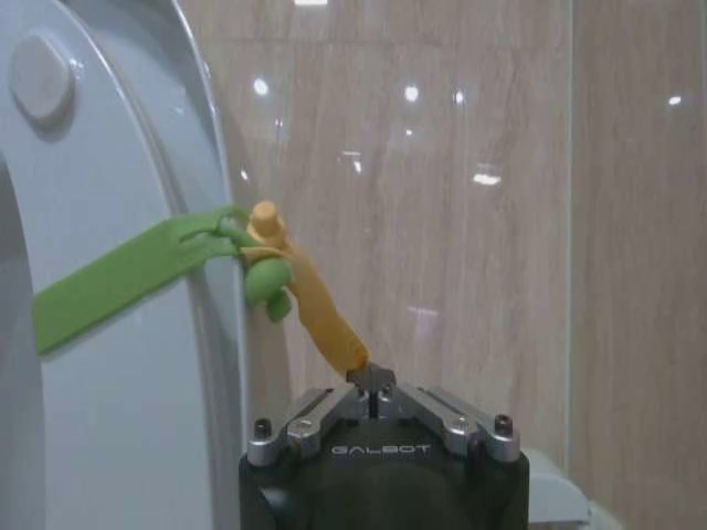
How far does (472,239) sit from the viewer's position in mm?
528

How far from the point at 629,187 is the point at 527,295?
15.6 centimetres

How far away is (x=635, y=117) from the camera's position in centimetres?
44.0

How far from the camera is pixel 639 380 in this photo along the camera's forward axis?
1.255 ft

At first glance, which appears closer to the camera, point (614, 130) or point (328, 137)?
point (614, 130)

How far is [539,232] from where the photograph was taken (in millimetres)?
516

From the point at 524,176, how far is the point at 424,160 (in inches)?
5.90

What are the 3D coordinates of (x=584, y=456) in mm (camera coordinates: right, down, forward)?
(290, 175, 448)

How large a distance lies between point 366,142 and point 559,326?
353 millimetres

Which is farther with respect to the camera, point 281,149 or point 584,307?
point 281,149

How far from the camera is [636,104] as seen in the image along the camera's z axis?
44.0 cm

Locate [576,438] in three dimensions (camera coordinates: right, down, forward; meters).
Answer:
(0.283, 0.161, 0.454)

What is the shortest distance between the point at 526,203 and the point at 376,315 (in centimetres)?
25.5

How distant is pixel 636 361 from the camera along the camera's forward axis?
390 millimetres

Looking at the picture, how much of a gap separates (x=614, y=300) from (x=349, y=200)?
0.376 metres

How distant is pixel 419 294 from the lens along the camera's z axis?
52.3 cm

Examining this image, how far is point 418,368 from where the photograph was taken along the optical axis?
0.503 m

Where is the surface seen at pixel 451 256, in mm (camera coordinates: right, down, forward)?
(140, -17, 527)

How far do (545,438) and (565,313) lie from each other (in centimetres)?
13.1

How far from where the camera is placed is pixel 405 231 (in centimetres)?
54.5

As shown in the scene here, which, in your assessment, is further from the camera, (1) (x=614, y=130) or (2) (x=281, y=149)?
(2) (x=281, y=149)
